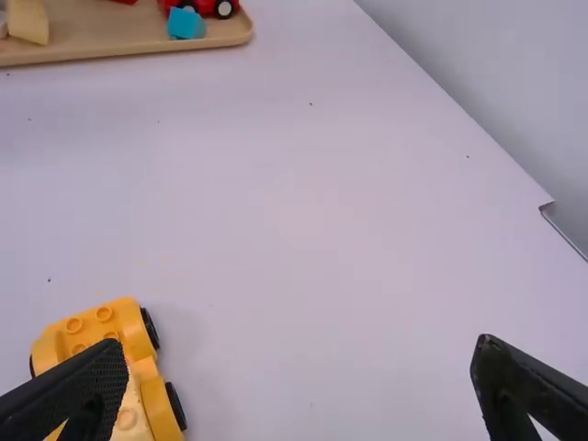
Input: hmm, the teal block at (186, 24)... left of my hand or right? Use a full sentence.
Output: With the gripper as reference, the teal block at (186, 24) sits to the left.
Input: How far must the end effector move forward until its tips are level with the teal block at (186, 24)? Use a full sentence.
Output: Looking down the gripper's axis, the fingertips are behind the teal block at (186, 24) by 38.7 cm.
